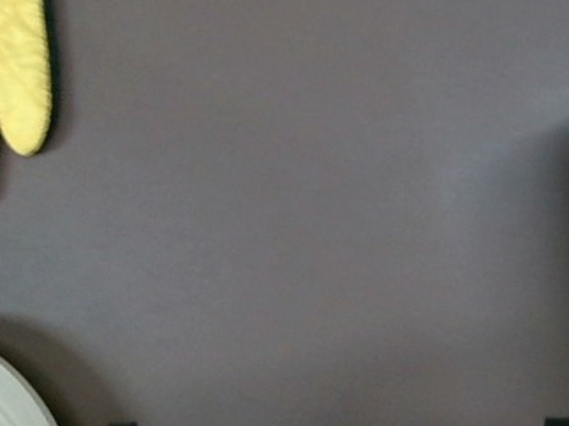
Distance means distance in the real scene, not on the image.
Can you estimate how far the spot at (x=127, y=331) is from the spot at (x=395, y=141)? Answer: 245 millimeters
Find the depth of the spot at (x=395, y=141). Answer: 479 millimeters
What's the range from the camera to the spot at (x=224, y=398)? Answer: 510 millimeters
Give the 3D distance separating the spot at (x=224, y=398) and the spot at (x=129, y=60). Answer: 266 millimeters
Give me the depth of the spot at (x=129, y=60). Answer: 545 millimeters
